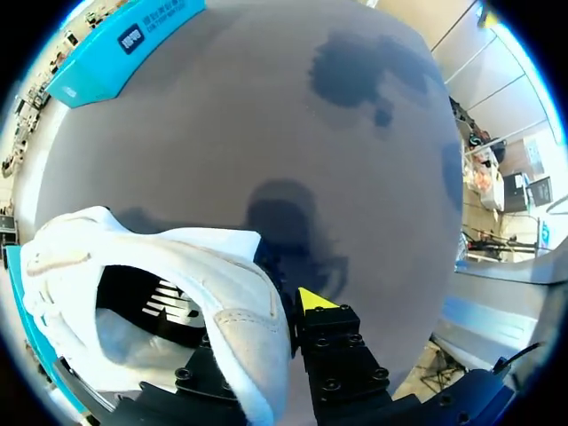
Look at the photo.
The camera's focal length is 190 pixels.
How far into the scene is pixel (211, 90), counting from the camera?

Somewhere near 7.6 inches.

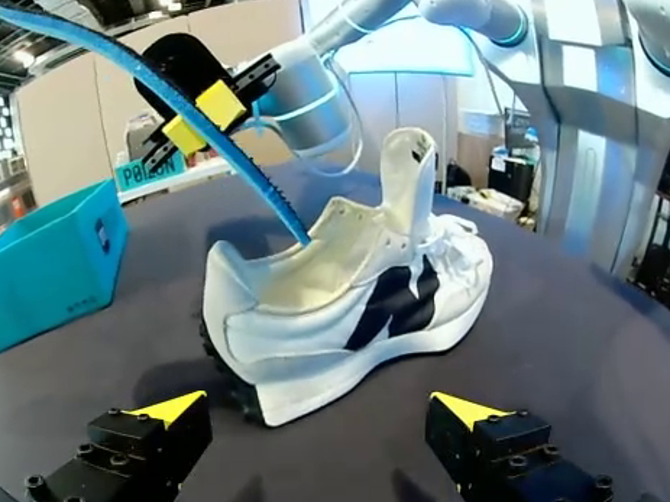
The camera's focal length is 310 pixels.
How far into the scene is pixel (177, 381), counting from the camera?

Somewhere near 8.9 inches.

